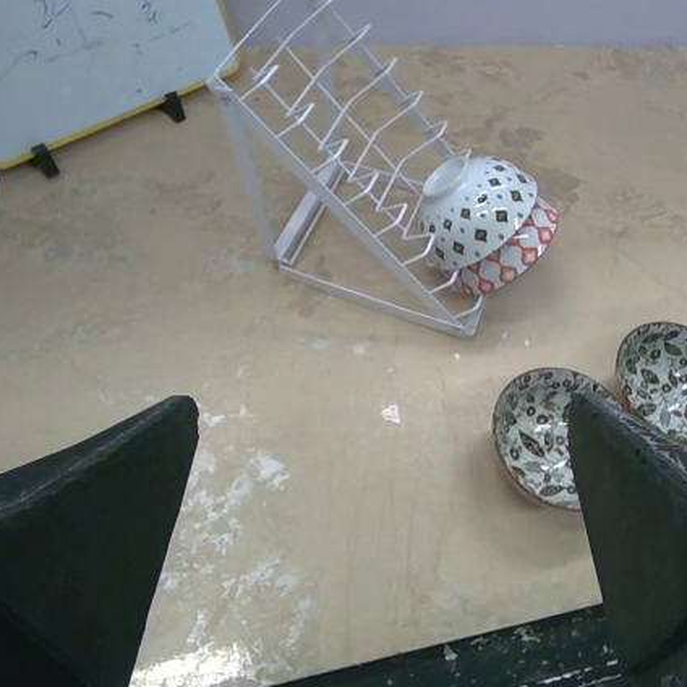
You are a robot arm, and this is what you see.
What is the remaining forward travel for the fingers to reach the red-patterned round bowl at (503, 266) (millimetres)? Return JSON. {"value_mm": 304}
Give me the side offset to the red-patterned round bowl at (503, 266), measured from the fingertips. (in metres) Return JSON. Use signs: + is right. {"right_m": 0.084}
